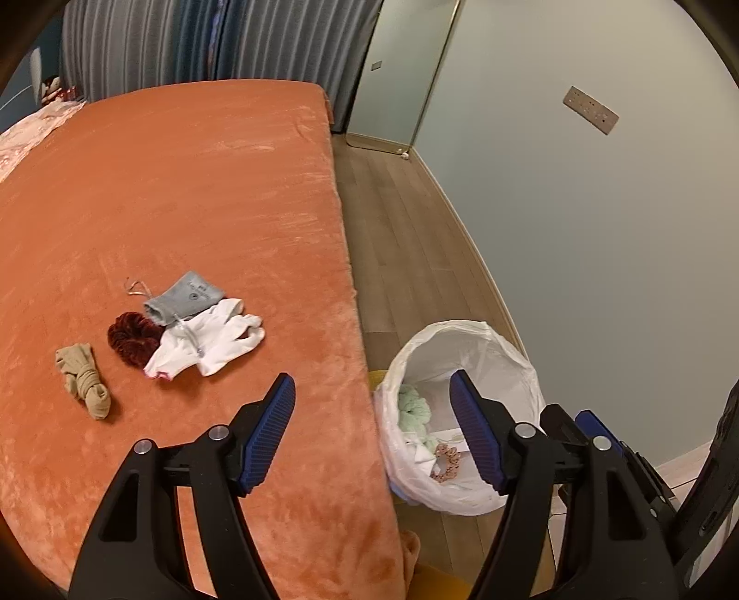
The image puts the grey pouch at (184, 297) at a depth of 31.2 cm.
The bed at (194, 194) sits 42.7 cm from the camera.
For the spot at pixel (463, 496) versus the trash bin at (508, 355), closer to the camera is the spot at pixel (463, 496).
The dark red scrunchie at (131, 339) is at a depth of 24.4 cm.
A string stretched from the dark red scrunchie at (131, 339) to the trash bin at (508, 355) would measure 50.5 cm.
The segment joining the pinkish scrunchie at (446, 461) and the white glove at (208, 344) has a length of 40.1 cm.
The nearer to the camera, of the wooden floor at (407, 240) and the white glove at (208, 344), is the white glove.
